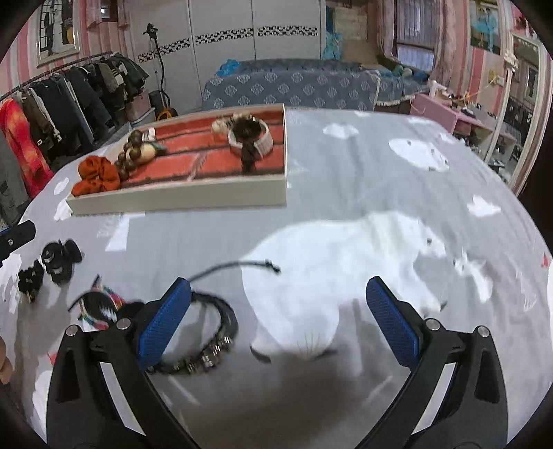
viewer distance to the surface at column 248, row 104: 1.31 meters.
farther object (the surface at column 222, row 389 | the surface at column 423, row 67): The surface at column 423, row 67.
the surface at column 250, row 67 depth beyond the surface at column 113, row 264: 2.22 meters.
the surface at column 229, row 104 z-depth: 1.29 meters.
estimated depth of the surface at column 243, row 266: 0.16 meters.
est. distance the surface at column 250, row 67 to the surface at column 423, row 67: 2.42 meters.
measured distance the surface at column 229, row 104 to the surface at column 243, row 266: 1.43 meters.
